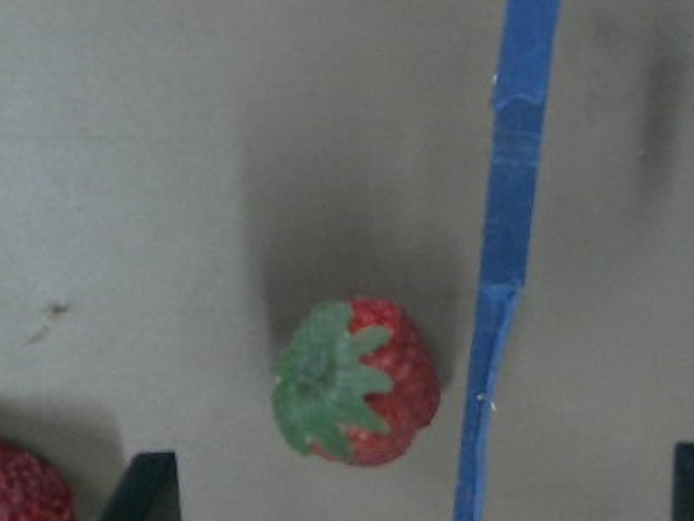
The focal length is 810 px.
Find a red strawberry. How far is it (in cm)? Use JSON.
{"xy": [353, 397], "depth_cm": 14.6}
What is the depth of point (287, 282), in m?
0.17
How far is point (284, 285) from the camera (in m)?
0.17
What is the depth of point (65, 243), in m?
0.17
